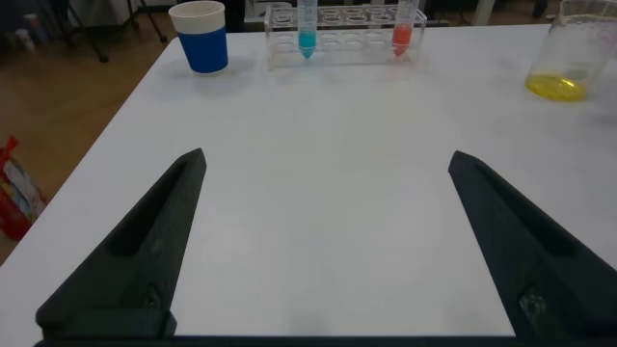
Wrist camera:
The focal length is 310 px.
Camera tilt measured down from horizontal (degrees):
44
